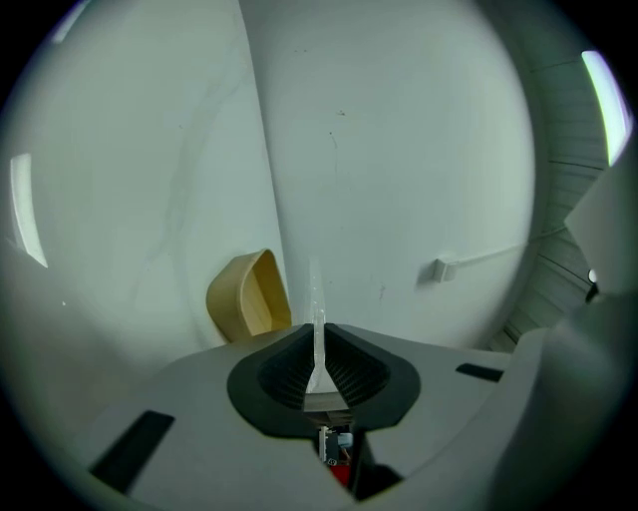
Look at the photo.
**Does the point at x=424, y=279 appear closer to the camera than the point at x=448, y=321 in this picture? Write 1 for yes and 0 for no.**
1

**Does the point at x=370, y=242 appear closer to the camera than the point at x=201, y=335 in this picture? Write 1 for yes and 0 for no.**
0

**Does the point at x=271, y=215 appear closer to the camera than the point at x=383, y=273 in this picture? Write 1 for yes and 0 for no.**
1

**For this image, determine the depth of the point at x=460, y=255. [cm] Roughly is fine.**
Approx. 47 centimeters

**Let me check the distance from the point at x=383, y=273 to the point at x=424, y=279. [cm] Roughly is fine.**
Approx. 19 centimeters

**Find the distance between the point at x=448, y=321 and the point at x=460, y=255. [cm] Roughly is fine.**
Approx. 39 centimeters

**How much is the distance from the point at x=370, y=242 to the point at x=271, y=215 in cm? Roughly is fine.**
Approx. 29 centimeters

